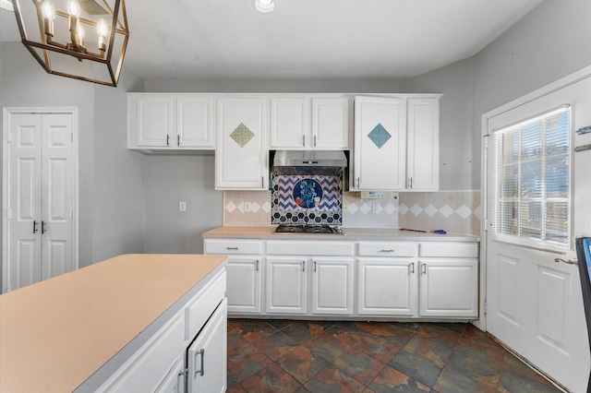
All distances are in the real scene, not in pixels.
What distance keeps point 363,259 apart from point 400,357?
0.81m

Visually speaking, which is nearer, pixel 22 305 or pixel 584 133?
pixel 22 305

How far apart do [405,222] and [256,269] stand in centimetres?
183

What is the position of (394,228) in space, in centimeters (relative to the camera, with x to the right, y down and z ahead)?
(120, 39, 283)

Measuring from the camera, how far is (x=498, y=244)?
206 centimetres

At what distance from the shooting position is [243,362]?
1771mm

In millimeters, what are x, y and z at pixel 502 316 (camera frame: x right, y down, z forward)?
(1777, 1033, 2004)

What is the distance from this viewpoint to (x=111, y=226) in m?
2.40

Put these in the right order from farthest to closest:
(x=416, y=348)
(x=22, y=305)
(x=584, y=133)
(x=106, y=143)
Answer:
(x=106, y=143) → (x=416, y=348) → (x=584, y=133) → (x=22, y=305)

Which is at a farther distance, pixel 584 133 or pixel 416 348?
pixel 416 348

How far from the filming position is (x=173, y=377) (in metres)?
0.83

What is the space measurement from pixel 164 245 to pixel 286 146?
77.1 inches

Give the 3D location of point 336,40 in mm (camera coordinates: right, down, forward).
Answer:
(368, -1402, 2094)

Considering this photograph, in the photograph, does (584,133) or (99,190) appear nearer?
(584,133)

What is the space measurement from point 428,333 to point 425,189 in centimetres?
139

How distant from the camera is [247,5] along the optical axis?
1.73 meters

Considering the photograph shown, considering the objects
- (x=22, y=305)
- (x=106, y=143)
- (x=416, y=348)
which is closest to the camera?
(x=22, y=305)

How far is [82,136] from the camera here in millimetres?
2211

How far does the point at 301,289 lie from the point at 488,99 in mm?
2496

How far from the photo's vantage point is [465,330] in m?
2.21

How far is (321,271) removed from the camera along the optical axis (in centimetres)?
230

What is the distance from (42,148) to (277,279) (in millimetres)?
2574

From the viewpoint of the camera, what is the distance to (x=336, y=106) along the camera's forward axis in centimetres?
252
